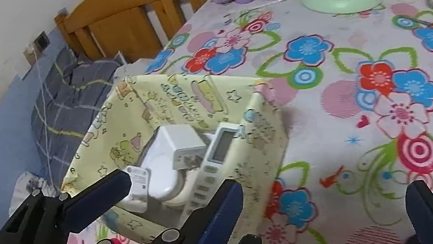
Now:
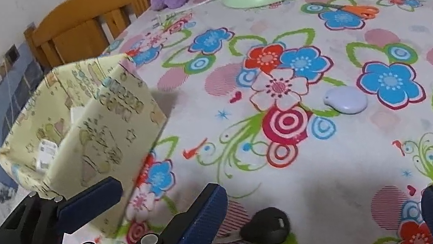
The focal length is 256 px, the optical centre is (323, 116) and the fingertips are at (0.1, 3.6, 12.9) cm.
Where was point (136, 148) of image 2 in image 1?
[269, 179]
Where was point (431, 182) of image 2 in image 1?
out of view
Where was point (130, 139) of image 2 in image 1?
[267, 173]
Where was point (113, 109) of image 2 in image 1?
[256, 146]
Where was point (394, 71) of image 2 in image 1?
out of view
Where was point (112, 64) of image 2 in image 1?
[234, 85]
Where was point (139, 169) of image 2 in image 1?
[267, 198]
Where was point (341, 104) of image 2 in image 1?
out of view
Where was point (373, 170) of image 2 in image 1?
out of view
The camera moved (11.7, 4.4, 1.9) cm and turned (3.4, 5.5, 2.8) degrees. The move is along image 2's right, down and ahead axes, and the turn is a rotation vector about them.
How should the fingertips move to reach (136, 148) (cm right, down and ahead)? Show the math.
In image 1: (269, 179)
Lens distortion: too large to triangulate
Depth by eye ≈ 20.4 cm
Right of the camera ≈ -18.6 cm
Down from the camera ≈ 3.2 cm
Offset = (right, down, depth) - fingertips = (-18.6, 3.2, 20.4) - (0.1, 3.6, 12.9) = (-18.7, -0.4, 7.5) cm
Would closing now pinch that exact spot? no
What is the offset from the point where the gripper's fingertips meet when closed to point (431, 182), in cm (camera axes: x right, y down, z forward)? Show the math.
In image 1: out of view, so can't triangulate
Depth by eye ≈ 20.2 cm
Right of the camera ≈ 9.3 cm
Down from the camera ≈ 5.7 cm
Offset = (right, down, depth) - fingertips = (9.3, 5.7, 20.2) - (0.1, 3.6, 12.9) = (9.2, 2.1, 7.3) cm
Would closing now pinch that exact spot? no
